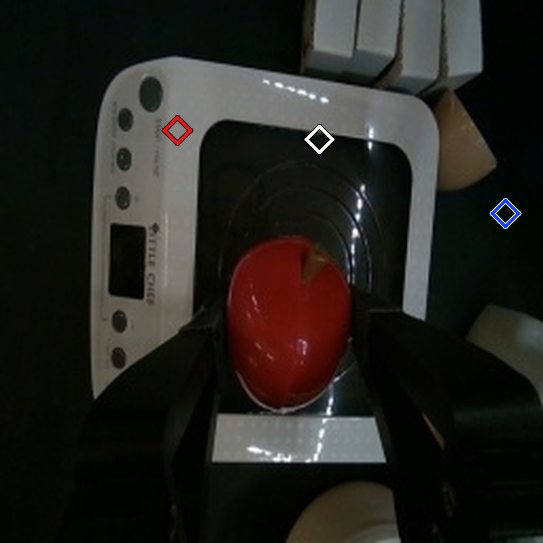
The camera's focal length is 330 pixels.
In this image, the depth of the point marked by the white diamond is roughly 17.1 cm.
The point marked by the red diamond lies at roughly 15.8 cm from the camera.
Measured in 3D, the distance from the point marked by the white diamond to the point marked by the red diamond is 7.1 cm.
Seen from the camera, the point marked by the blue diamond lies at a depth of 21.8 cm.
